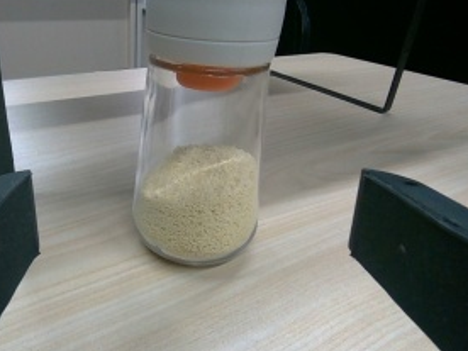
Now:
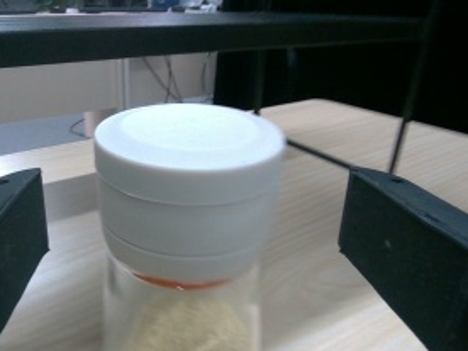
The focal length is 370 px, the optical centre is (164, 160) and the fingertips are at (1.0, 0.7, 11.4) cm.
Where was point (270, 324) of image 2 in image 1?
[269, 191]
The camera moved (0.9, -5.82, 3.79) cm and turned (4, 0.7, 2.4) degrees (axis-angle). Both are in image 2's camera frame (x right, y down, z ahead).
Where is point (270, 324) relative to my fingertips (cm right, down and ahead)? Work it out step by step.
In image 1: (269, 191)
Lens distortion: small
Corrected for the turn = (269, 191) rotated by (-4, -0.7, -2.4) degrees = (267, 213)
Shift in y = 213 - 324 = -111 px
Pixels from centre = 213 - 160 = 53 px
Depth = (focal length · move down - pixels from centre · move ahead) / shift = (370 · (-5.82) - 53 · 3.79) / (-111) = (-2153.4 - 200.87) / (-111) = -2354.27 / (-111) = 21.2 cm
Right of the camera = (x - centre x) · depth / focal length = (270 - 164) · 21.2 / 370 = 6.1 cm
Down from the camera = (y - centre y) · depth / focal length = (324 - 160) · 21.2 / 370 = 9.4 cm
Offset = (right, down, depth) - fingertips = (6.1, 9.4, 21.2) - (1.0, 0.7, 11.4) = (5.1, 8.7, 9.8) cm
Would closing now pinch that exact spot? no
